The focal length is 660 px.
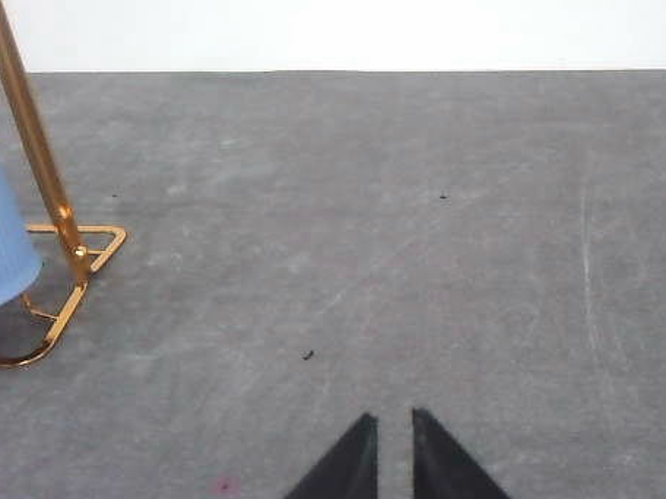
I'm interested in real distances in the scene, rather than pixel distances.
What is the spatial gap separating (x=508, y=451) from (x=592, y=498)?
35 millimetres

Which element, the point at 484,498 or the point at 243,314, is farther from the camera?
the point at 243,314

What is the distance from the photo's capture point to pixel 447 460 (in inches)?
3.98

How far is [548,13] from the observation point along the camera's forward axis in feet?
2.09

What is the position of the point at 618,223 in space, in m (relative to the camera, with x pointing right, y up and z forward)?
(0.178, 0.016, 0.400)

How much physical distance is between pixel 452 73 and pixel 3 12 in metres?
0.46

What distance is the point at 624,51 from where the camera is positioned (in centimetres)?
64.6

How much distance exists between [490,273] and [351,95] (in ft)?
1.04

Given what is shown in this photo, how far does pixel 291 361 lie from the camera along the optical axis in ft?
1.01

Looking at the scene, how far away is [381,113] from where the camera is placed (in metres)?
0.59

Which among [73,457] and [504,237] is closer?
[73,457]

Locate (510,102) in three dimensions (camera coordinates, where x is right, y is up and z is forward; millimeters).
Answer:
(161, 134, 595)

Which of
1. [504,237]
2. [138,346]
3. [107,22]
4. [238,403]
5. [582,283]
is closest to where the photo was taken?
[238,403]

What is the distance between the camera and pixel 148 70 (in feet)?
2.33

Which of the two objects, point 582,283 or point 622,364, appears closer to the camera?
point 622,364

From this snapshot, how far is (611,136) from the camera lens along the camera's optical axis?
20.39 inches

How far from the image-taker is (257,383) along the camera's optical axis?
0.978 feet

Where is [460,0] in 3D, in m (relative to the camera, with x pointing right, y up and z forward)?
(0.124, 0.240, 0.641)

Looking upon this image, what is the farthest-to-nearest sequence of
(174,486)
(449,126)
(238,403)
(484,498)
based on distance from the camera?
1. (449,126)
2. (238,403)
3. (174,486)
4. (484,498)

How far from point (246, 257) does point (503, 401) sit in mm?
178

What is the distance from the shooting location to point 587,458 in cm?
24.8

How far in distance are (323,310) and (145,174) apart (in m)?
0.22
